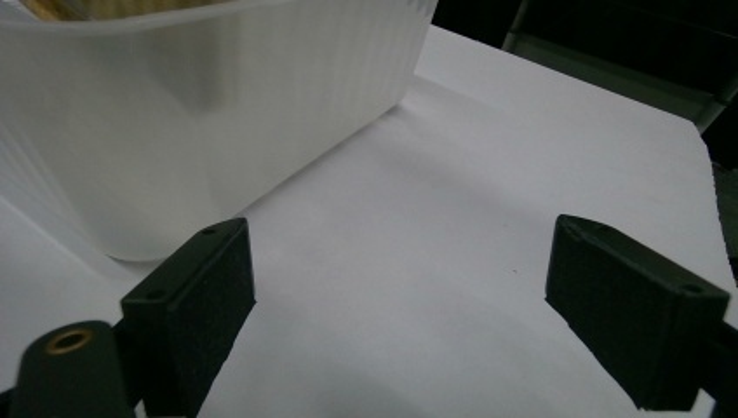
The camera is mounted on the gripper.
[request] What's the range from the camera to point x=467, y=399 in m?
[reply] 0.143m
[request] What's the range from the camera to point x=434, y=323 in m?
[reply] 0.165m
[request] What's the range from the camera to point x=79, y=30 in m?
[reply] 0.088m
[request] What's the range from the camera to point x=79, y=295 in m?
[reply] 0.150m
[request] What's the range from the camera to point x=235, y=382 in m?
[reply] 0.134m
